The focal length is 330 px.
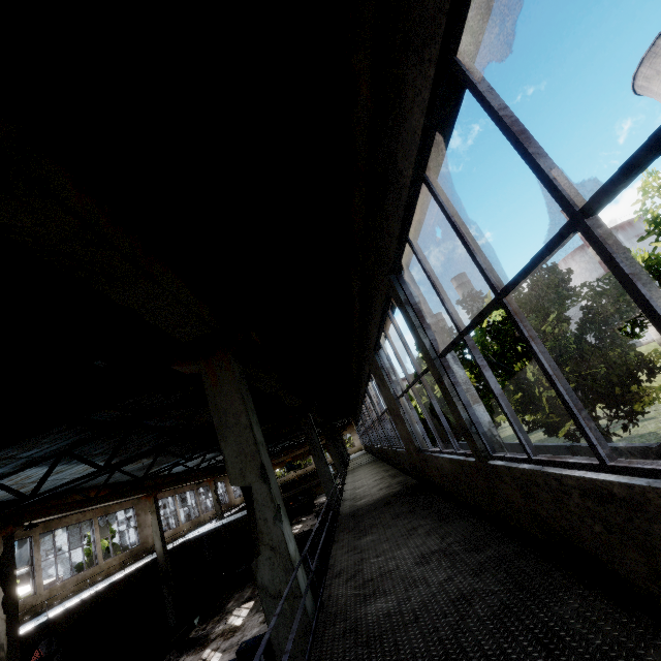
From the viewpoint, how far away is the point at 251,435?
440 centimetres

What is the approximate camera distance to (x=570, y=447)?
31.9 ft

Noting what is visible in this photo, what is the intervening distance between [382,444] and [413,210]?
15.5 m

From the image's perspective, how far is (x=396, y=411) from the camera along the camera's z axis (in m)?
8.63

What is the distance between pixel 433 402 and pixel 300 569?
2.98 metres

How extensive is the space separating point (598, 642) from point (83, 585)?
83.1 ft

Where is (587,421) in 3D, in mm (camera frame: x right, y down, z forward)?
(1668, 594, 2148)

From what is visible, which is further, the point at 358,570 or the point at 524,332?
the point at 358,570

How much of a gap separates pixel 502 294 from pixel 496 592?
2.75 meters

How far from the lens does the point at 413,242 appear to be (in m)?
3.71

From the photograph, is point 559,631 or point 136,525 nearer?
point 559,631

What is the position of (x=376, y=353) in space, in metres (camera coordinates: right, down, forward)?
(1.19, 0.60, 8.53)

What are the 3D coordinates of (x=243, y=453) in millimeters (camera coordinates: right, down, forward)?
(-1144, 1618, 4332)

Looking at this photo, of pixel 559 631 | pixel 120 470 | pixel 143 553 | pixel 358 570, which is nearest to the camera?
pixel 559 631

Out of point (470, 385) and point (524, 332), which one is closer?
point (524, 332)

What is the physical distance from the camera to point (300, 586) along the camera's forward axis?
3.85 m

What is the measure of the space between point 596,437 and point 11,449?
15299 mm

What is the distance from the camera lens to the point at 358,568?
4977mm

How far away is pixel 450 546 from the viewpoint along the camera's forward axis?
439 cm

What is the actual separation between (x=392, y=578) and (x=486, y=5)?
5.48m

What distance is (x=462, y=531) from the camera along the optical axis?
15.6ft

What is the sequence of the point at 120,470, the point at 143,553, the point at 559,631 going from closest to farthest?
the point at 559,631, the point at 120,470, the point at 143,553

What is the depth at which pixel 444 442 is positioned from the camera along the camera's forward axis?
78.4ft
